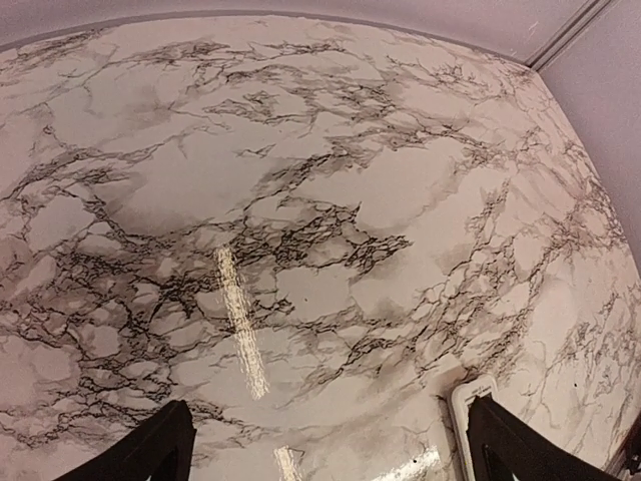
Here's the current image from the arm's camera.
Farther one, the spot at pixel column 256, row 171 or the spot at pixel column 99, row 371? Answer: The spot at pixel column 256, row 171.
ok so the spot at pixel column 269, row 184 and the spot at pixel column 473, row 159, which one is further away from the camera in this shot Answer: The spot at pixel column 473, row 159.
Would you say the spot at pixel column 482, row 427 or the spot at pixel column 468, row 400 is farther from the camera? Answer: The spot at pixel column 468, row 400.
